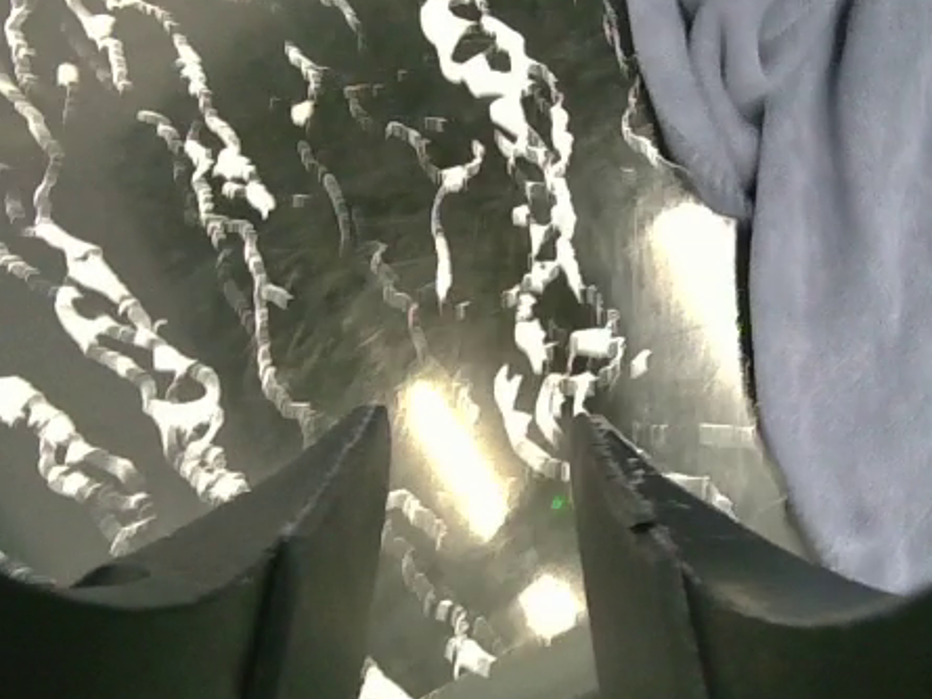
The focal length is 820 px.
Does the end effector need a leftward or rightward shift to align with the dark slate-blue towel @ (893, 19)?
right
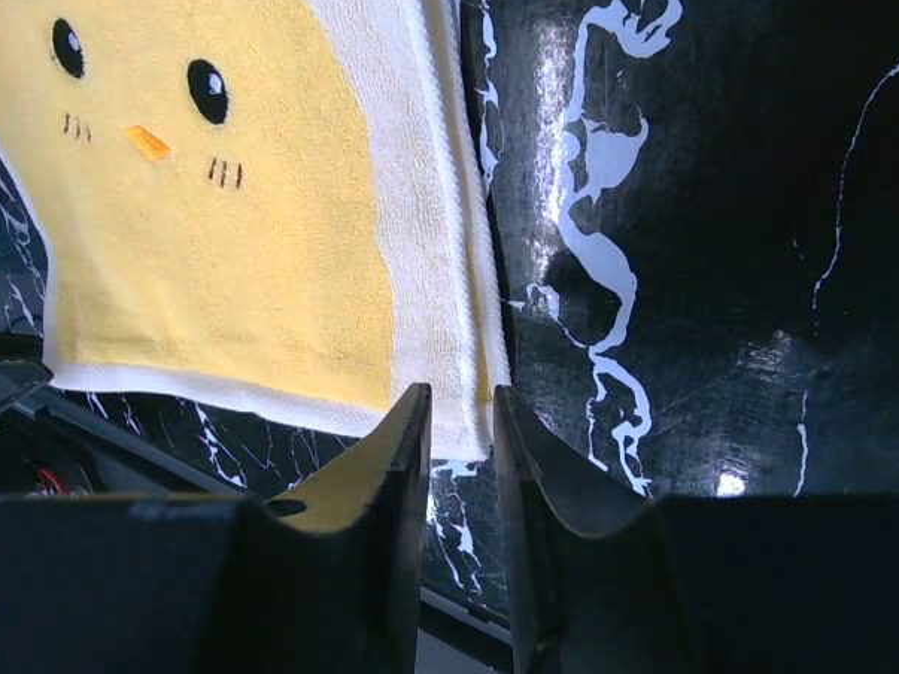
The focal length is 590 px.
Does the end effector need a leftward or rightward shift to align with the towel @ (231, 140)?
left
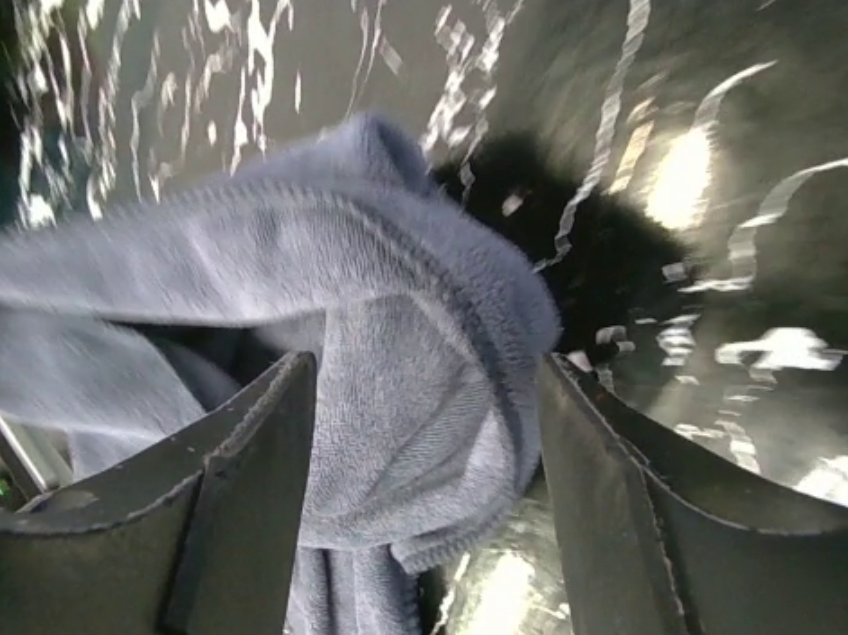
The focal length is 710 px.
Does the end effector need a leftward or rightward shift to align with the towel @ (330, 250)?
left
